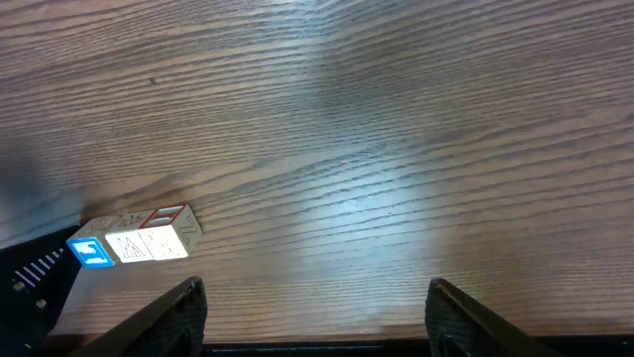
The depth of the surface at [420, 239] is 24.5 centimeters.
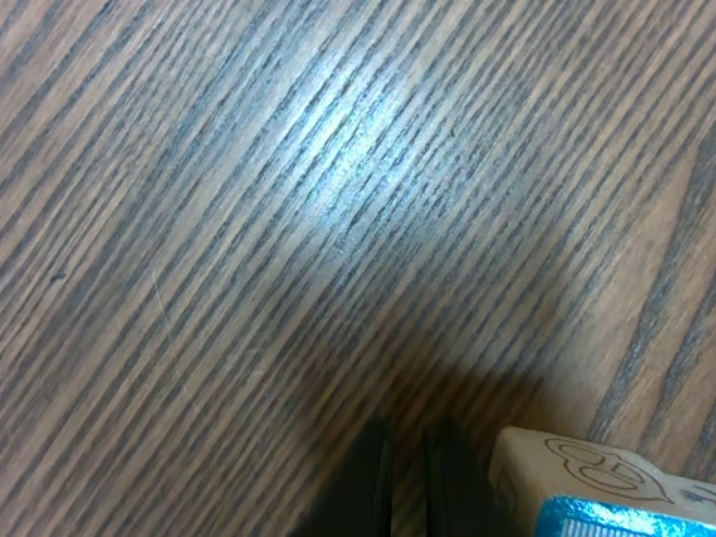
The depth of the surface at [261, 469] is 10.0 centimeters.
